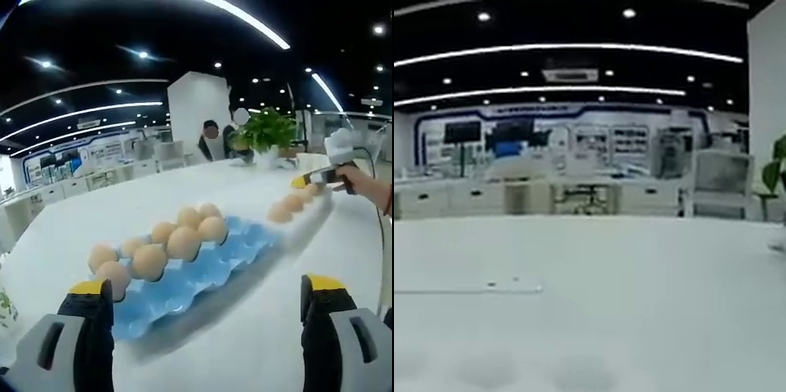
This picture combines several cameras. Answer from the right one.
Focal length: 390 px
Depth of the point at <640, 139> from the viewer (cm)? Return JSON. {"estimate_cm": 586.7}
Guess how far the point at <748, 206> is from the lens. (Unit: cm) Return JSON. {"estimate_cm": 274.3}
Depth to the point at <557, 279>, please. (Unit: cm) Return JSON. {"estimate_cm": 45.9}
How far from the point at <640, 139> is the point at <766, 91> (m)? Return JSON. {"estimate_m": 2.563}
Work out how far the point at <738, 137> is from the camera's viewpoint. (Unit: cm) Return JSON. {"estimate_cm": 590.0}
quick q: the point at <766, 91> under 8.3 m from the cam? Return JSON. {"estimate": true}
